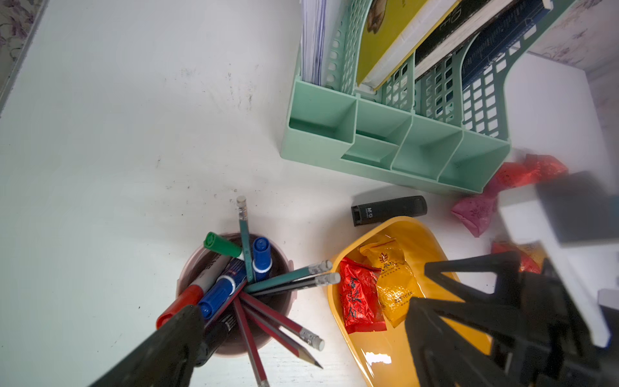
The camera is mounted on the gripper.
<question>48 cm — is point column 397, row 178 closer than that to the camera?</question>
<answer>yes</answer>
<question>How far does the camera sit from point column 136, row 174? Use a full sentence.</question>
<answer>From the lens, point column 136, row 174 is about 29.2 cm away.</answer>
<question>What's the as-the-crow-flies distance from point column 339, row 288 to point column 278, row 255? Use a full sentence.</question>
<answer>The segment joining point column 339, row 288 and point column 278, row 255 has a length of 13.0 cm.</answer>
